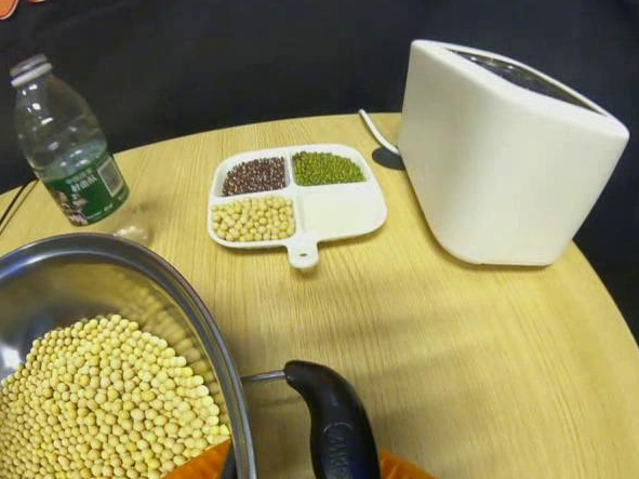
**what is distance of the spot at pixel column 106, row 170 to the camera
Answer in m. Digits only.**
0.225

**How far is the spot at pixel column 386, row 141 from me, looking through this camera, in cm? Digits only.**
40.5

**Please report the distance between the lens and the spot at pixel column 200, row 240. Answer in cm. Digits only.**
28.4

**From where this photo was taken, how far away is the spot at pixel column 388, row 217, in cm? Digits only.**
29.9

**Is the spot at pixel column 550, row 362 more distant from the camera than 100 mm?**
Yep

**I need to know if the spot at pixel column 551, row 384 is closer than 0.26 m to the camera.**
Yep

